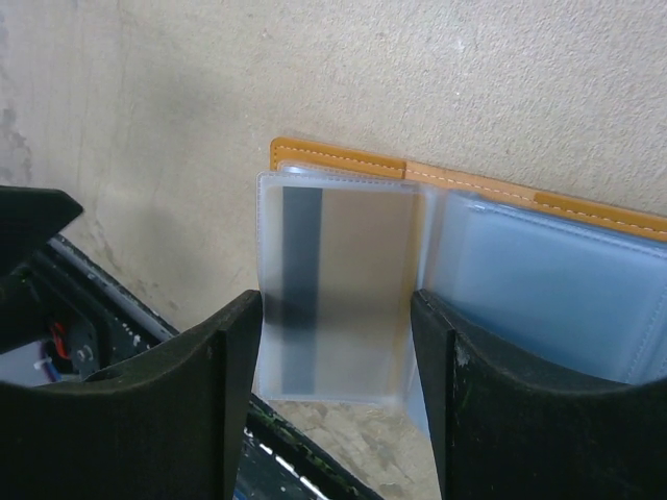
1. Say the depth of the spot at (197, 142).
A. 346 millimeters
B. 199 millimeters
B
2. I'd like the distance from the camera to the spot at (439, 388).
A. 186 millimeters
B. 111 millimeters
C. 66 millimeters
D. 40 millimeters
B
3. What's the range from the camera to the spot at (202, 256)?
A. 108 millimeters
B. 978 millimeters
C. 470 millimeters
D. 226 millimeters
D
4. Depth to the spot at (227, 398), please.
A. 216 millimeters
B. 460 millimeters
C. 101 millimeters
C
